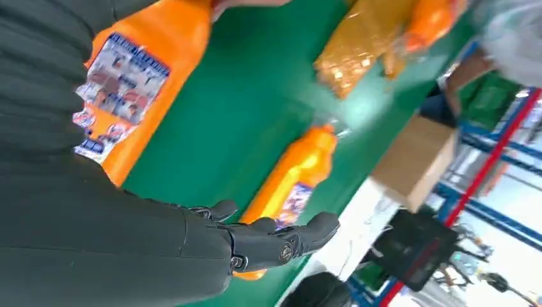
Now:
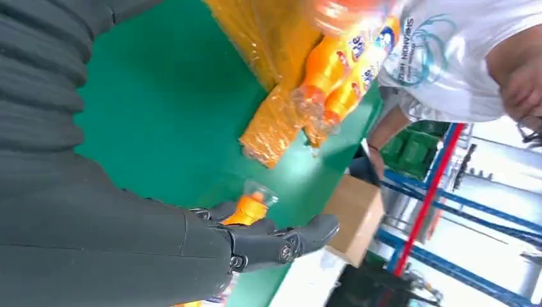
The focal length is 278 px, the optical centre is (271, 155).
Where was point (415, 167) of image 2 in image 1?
[486, 115]
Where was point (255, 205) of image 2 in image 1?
[324, 136]
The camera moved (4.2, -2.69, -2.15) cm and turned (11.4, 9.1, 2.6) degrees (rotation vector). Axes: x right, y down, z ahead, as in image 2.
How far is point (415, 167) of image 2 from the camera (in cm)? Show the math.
Same point in image 1: (486, 115)
Lens distortion: small
With the camera's turn undone = (486, 115) rotated by (-11.4, -9.1, -2.6) degrees = (420, 164)
Shift in x = 420 − 415 = 5 px, too small to triangulate
Estimated depth ≈ 230.4 cm
